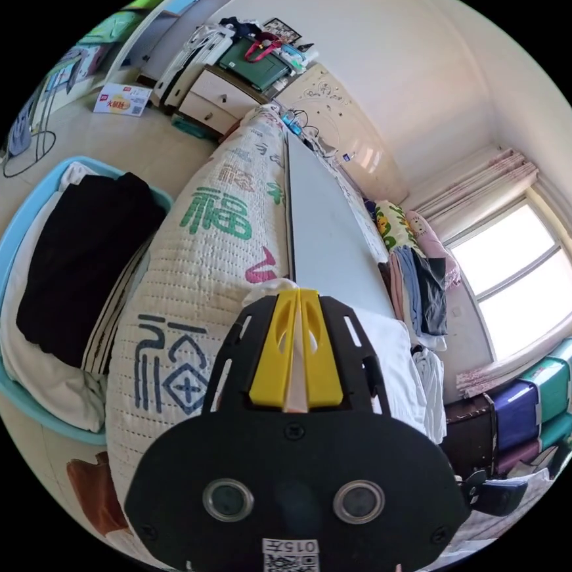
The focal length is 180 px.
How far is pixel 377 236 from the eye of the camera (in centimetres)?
128.0

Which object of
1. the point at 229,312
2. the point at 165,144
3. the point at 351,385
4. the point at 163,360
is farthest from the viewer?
the point at 165,144

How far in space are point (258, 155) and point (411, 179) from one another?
2.512 metres

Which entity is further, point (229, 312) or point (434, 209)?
point (434, 209)

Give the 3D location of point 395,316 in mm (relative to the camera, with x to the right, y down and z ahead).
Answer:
(399, 114, 591)

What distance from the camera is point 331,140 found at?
1.434 metres

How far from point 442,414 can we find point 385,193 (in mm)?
2511

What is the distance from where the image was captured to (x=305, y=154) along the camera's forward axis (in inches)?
32.29

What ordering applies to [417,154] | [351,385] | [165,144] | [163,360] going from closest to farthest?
[351,385]
[163,360]
[165,144]
[417,154]

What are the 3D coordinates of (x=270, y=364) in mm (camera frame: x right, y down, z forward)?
(-7, 33, 74)

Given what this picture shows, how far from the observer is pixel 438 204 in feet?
5.267

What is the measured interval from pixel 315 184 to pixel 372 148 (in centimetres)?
172.3

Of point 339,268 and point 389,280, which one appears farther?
point 389,280

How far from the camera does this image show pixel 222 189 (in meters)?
0.263

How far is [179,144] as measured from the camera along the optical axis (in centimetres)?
92.7

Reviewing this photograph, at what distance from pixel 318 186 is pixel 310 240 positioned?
40.2 cm

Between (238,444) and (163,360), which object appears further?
(163,360)

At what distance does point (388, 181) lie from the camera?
1914 millimetres

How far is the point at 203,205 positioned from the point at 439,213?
248.7 centimetres

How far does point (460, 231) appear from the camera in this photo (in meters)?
1.458

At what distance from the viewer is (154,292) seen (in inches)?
5.63

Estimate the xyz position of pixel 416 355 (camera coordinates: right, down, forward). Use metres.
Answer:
(0.446, 0.242, 0.505)

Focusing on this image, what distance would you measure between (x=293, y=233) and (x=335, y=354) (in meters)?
0.261
